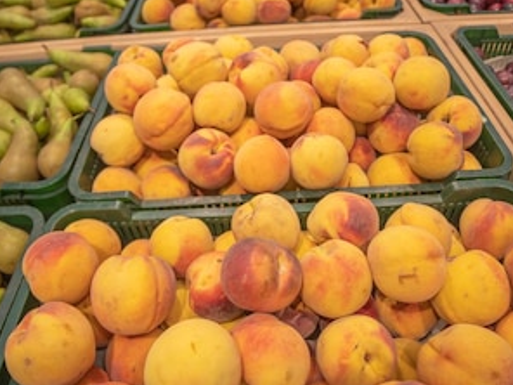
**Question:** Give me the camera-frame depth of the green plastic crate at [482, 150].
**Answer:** 0.497 meters.

